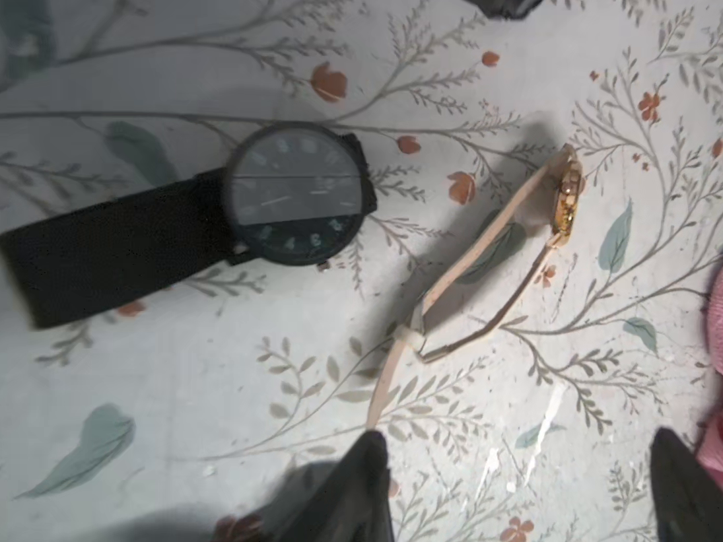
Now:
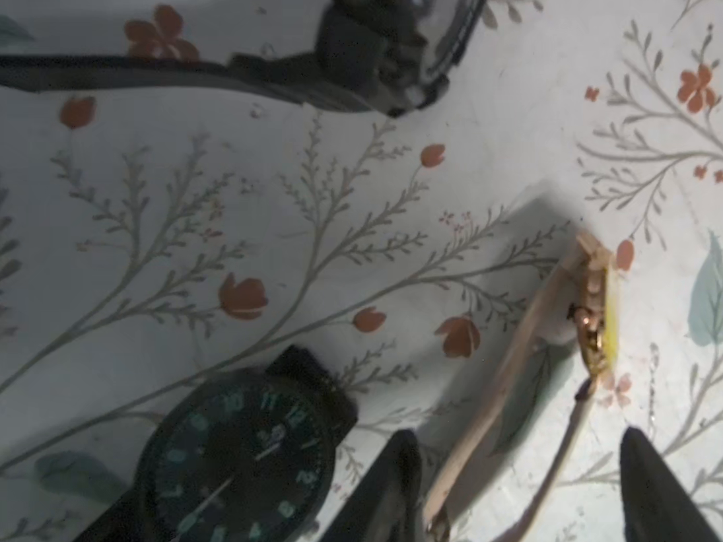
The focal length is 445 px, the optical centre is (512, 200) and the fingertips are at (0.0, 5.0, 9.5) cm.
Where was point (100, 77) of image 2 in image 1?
out of view
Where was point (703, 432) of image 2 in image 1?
[585, 328]
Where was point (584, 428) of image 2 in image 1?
[524, 291]
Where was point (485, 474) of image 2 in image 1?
[458, 301]
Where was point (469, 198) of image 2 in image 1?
[501, 98]
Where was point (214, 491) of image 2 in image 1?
[274, 199]
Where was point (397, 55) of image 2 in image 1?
out of view
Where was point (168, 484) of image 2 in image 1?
[246, 175]
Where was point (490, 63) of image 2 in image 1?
[543, 23]
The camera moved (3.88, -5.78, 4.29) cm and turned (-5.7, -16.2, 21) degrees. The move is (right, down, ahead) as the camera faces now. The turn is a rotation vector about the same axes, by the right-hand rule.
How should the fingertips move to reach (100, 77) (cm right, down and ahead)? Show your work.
Same point in image 1: out of view, so can't triangulate
Estimated depth ~ 10.0 cm
Right of the camera ~ -9.3 cm
Down from the camera ~ -2.6 cm
Offset = (right, down, depth) - fingertips = (-9.3, -2.6, 10.0) - (0.0, 5.0, 9.5) = (-9.3, -7.6, 0.5) cm
Between the fingers? no
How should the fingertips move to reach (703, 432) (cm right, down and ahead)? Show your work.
Same point in image 1: (585, 328)
Lens distortion: small
Corrected for the turn = (585, 328) rotated by (5.7, 16.2, -21) degrees = (757, 231)
Disparity in y = 231 - 432 = -201 px
Pixels from centre = 231 - 200 = 31 px
Depth = (focal length * move down - pixels from centre * move ahead) / disparity = (445 * (-5.78) - 31 * 4.29) / (-201) = (-2572.1 - 132.99) / (-201) = -2705.09 / (-201) = 13.5 cm
Right of the camera ~ 5.7 cm
Down from the camera ~ 6.6 cm
Offset = (right, down, depth) - fingertips = (5.7, 6.6, 13.5) - (0.0, 5.0, 9.5) = (5.7, 1.6, 4.0) cm
Between the fingers? no
